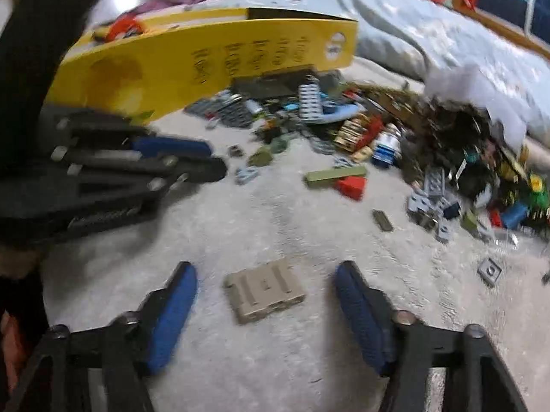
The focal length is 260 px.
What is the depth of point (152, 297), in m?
0.089
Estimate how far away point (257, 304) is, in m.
0.105
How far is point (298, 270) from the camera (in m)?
0.123
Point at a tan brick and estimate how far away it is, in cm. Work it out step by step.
Pixel: (264, 291)
Opposite edges: (229, 302), (296, 275)
Span in pixels = √((296 - 229)² + (302 - 275)²) = 72 px
True span ≈ 3.3 cm
Depth = focal length · true span / span in pixels = 260 · 3.3 / 72 = 11.9 cm
